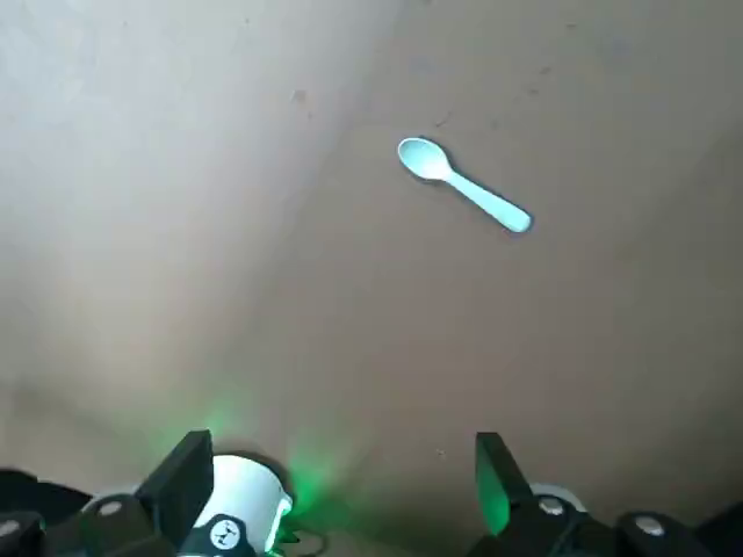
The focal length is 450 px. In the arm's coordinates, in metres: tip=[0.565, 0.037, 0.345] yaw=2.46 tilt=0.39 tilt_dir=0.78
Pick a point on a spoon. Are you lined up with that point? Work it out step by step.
Spoon: pixel (463, 187)
Going straight down, the gripper lands at: (379, 170)
Error right in the image ≈ 0.085 m
Error up in the image ≈ -0.016 m
Image right, in the arm's axes = (cos(yaw), sin(yaw)) = (cos(2.46), sin(2.46)) = (-0.777, 0.630)
Image up, in the arm's axes = (-sin(yaw), cos(yaw)) = (-0.630, -0.777)
Move = error right × image right + error up × image up = 0.085 × (-0.777, 0.630) + (-0.016) × (-0.630, -0.777) = (-0.056, 0.066) m
Goal = tip + move = (0.565, 0.037) + (-0.056, 0.066) = (0.509, 0.103) m
Distance to move = √((-0.056)² + 0.066²) = 0.087 m
Lined up (within 0.02 m)? 0.087 ≥ 0.02, so no
